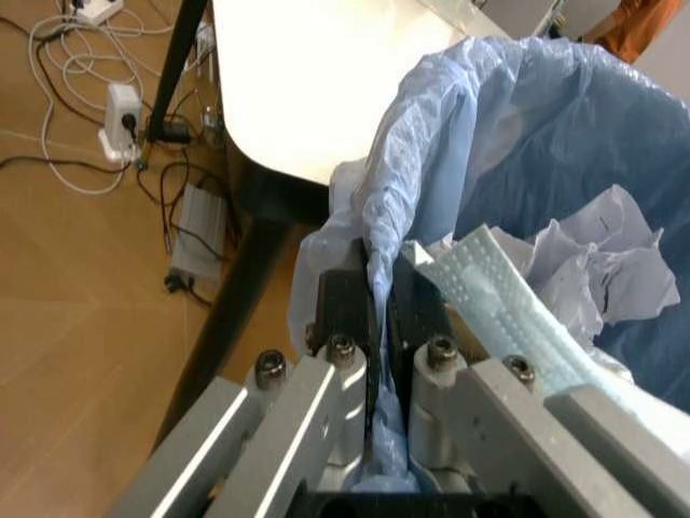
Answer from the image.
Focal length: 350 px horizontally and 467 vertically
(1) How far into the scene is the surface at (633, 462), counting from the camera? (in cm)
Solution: Close to 6.3 cm.
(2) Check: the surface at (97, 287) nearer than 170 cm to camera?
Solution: Yep
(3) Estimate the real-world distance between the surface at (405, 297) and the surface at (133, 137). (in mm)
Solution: It's about 1105 mm.
